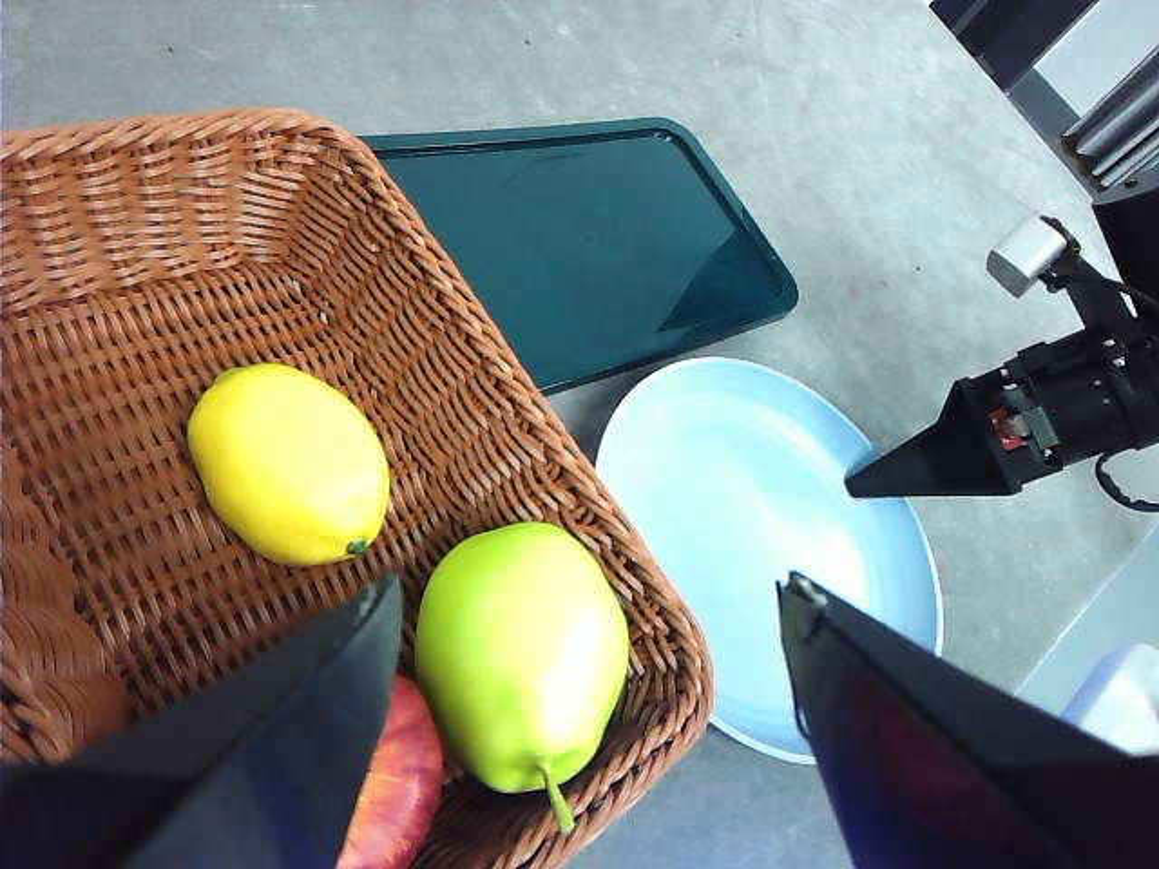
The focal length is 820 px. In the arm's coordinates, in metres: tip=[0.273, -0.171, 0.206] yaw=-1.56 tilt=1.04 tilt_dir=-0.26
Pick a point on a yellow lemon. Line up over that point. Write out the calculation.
Yellow lemon: at (287, 462)
Spot straight below the gripper: (360, 823)
Offset right in the picture ≈ -0.050 m
Offset up in the picture ≈ 0.095 m
Picture right, in the arm's axes = (cos(yaw), sin(yaw)) = (cos(-1.56), sin(-1.56)) = (0.011, -1.000)
Picture up, in the arm's axes = (-sin(yaw), cos(yaw)) = (1.000, 0.011)
Move = offset right * picture right + offset up * picture up = -0.050 * (0.011, -1.000) + 0.095 * (1.000, 0.011) = (0.094, 0.051) m
Goal = tip + move = (0.273, -0.171) + (0.094, 0.051) = (0.367, -0.120) m
Distance to move = sqrt(0.094^2 + 0.051^2) = 0.107 m
Lined up already (within 0.02 m)? 0.107 >= 0.02, so no
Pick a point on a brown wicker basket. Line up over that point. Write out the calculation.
Brown wicker basket: at (455, 346)
Spot straight below the gripper: (360, 823)
Offset right in the picture ≈ 0.001 m
Offset up in the picture ≈ 0.166 m
Picture right, in the arm's axes = (cos(yaw), sin(yaw)) = (cos(-1.56), sin(-1.56)) = (0.011, -1.000)
Picture up, in the arm's axes = (-sin(yaw), cos(yaw)) = (1.000, 0.011)
Move = offset right * picture right + offset up * picture up = 0.001 * (0.011, -1.000) + 0.166 * (1.000, 0.011) = (0.166, 0.001) m
Goal = tip + move = (0.273, -0.171) + (0.166, 0.001) = (0.439, -0.170) m
Distance to move = sqrt(0.166^2 + 0.001^2) = 0.166 m
Lined up already (within 0.02 m)? 0.166 >= 0.02, so no
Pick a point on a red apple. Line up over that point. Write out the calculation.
Red apple: at (390, 781)
Spot straight below the gripper: (360, 823)
Offset right in the picture ≈ -0.038 m, ignoring height (the point only appears right of the landing spot because of the viewpoint)
Offset up in the picture ≈ -0.042 m, ignoring height (the point only appears above the landing spot because of the viewpoint)
Picture right, in the arm's axes = (cos(yaw), sin(yaw)) = (cos(-1.56), sin(-1.56)) = (0.011, -1.000)
Picture up, in the arm's axes = (-sin(yaw), cos(yaw)) = (1.000, 0.011)
Move = offset right * picture right + offset up * picture up = -0.038 * (0.011, -1.000) + (-0.042) * (1.000, 0.011) = (-0.042, 0.038) m
Goal = tip + move = (0.273, -0.171) + (-0.042, 0.038) = (0.231, -0.133) m
Distance to move = sqrt((-0.042)^2 + 0.038^2) = 0.057 m
Lined up already (within 0.02 m)? 0.057 >= 0.02, so no
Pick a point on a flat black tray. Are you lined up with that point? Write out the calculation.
Flat black tray: at (580, 238)
Spot straight below the gripper: (360, 823)
Offset right in the picture ≈ 0.073 m
Offset up in the picture ≈ 0.311 m
Picture right, in the arm's axes = (cos(yaw), sin(yaw)) = (cos(-1.56), sin(-1.56)) = (0.011, -1.000)
Picture up, in the arm's axes = (-sin(yaw), cos(yaw)) = (1.000, 0.011)
Move = offset right * picture right + offset up * picture up = 0.073 * (0.011, -1.000) + 0.311 * (1.000, 0.011) = (0.312, -0.070) m
Goal = tip + move = (0.273, -0.171) + (0.312, -0.070) = (0.585, -0.241) m
Distance to move = sqrt(0.312^2 + (-0.070)^2) = 0.320 m
Lined up (within 0.02 m)? 0.320 >= 0.02, so no
